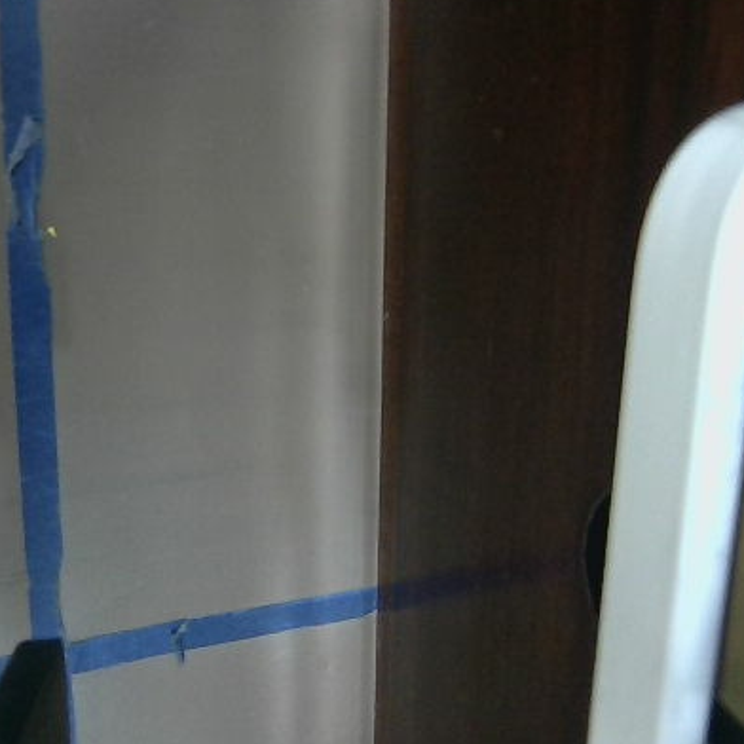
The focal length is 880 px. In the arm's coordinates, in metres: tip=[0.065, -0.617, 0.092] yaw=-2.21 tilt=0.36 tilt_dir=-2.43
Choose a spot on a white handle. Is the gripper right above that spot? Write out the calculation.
White handle: pixel (682, 450)
Where the gripper would land: (186, 479)
Error right in the picture ≈ 0.031 m
Error up in the picture ≈ 0.048 m
Picture right, in the arm's axes = (cos(yaw), sin(yaw)) = (cos(-2.21), sin(-2.21)) = (-0.597, -0.803)
Picture up, in the arm's axes = (-sin(yaw), cos(yaw)) = (0.803, -0.597)
Move = error right × picture right + error up × picture up = 0.031 × (-0.597, -0.803) + 0.048 × (0.803, -0.597) = (0.020, -0.054) m
Target = tip + move = (0.065, -0.617) + (0.020, -0.054) = (0.085, -0.671) m
Length of the move = √(0.020² + (-0.054)²) = 0.058 m
Lined up (within 0.02 m)? 0.058 ≥ 0.02, so no
